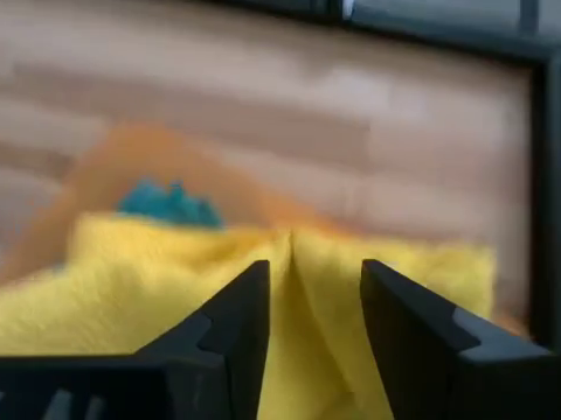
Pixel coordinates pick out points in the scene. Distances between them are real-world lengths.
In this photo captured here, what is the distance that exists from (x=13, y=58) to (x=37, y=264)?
140mm

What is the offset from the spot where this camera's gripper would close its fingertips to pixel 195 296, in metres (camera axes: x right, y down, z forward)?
(-0.046, 0.017, 0.048)

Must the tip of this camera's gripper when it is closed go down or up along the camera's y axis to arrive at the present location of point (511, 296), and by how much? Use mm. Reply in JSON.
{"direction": "down", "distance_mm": 30}

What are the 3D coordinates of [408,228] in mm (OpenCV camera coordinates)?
(74, 11, 219)

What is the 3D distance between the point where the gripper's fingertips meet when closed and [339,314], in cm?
6.0

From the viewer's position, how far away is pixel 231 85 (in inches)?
9.59

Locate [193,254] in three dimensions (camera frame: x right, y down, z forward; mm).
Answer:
(-40, 21, 172)

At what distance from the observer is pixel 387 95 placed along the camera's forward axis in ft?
0.81

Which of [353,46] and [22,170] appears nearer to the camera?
[22,170]

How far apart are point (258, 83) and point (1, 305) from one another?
0.18 metres

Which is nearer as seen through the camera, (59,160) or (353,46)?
(59,160)

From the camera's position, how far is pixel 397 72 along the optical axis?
9.96 inches

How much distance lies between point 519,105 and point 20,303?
0.30 metres

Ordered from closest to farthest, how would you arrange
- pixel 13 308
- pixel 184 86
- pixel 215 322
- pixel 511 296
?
pixel 215 322
pixel 13 308
pixel 511 296
pixel 184 86

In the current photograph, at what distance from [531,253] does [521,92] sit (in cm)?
11.2

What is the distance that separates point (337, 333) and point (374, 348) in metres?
0.07

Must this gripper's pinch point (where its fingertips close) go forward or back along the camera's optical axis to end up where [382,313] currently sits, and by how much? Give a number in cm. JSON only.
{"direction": "back", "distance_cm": 2.2}

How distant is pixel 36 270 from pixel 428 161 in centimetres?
23.2

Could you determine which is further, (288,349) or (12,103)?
(12,103)

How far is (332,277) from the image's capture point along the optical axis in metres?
0.16

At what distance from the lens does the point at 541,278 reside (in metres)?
0.20

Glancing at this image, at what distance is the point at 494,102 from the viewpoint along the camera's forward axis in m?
0.25

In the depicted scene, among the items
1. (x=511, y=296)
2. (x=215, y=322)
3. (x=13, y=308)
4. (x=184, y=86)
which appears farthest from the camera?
(x=184, y=86)

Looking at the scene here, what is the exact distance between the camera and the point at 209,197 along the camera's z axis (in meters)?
0.22

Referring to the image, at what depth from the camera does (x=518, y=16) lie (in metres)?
0.25

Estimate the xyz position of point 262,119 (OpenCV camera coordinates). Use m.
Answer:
(-0.011, -0.057, 0.237)

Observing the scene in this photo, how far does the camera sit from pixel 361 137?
0.24 metres
